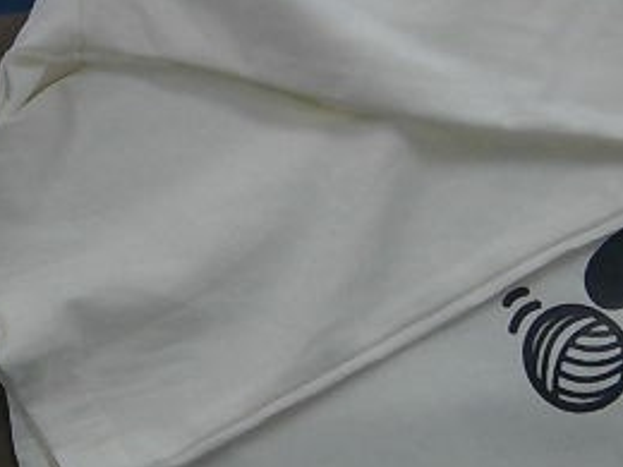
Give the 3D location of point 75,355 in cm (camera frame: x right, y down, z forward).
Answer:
(-6.6, 3.4, 30.6)

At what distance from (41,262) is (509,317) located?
13.4cm

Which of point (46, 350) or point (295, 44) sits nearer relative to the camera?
point (46, 350)

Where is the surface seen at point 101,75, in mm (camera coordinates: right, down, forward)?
(-62, -47, 327)

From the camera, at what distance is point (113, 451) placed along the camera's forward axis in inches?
12.00

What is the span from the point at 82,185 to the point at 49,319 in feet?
0.133

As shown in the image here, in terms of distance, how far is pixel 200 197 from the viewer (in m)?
0.323

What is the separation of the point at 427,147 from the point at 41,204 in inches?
4.47

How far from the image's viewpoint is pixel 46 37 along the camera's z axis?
1.065 ft

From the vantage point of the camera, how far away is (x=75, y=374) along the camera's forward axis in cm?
30.5

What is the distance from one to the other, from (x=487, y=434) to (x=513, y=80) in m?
0.104

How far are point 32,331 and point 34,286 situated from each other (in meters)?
0.013

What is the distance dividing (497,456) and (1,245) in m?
0.152

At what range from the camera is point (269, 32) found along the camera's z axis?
0.332m

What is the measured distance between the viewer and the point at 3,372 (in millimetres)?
302

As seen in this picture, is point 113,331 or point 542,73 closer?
point 113,331

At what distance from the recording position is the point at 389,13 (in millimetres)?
334

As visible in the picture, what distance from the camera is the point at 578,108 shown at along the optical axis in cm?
33.9

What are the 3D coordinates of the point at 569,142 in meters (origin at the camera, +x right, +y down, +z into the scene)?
(0.075, -0.027, 0.337)

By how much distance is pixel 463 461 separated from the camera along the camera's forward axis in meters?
0.316
